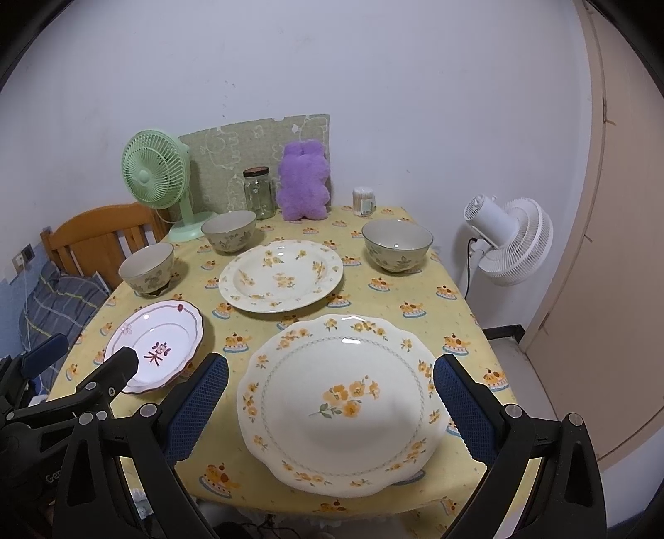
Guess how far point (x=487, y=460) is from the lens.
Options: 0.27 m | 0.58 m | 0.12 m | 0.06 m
0.06 m
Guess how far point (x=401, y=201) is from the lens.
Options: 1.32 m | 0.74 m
0.74 m
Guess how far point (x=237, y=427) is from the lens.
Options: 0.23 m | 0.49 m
0.23 m
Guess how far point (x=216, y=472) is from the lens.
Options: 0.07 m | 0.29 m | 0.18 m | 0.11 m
0.18 m
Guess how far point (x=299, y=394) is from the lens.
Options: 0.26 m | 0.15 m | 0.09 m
0.26 m
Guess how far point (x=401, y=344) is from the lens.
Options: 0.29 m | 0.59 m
0.29 m
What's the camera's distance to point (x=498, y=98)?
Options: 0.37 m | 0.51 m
0.51 m
